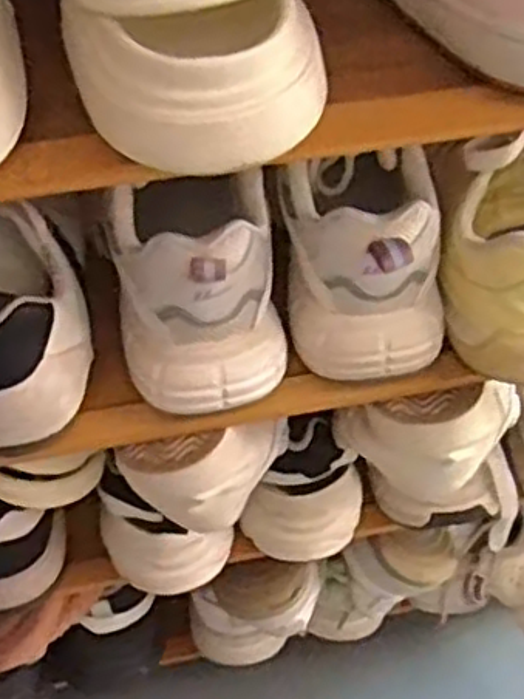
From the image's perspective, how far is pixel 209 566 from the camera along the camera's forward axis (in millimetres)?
635

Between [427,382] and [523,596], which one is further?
[523,596]

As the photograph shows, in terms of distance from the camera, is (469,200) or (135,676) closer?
(469,200)

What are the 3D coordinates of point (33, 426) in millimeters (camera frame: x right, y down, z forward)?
(-115, 38, 461)

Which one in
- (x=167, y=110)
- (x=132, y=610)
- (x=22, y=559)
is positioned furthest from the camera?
(x=132, y=610)

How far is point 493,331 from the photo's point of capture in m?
0.486

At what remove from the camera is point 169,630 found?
799mm

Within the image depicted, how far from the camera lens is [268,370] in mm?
491

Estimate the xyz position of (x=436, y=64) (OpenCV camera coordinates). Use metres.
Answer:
(0.075, -0.123, 0.395)

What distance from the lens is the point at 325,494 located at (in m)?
0.628

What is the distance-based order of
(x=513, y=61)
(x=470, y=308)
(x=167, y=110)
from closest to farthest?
(x=167, y=110) → (x=513, y=61) → (x=470, y=308)

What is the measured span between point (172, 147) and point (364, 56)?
4.27 inches

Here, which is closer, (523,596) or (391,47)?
(391,47)

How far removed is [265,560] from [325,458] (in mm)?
111

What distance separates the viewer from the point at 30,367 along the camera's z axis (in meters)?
0.443

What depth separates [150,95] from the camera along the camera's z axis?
0.322 meters

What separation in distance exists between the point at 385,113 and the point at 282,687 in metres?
0.599

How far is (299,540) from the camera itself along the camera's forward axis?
63.4cm

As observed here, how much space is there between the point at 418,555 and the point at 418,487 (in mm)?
151

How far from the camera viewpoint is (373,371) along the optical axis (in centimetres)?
49.8

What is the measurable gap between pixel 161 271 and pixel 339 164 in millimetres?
133

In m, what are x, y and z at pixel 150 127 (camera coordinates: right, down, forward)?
(-0.040, -0.080, 0.329)

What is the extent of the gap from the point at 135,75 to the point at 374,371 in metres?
0.231
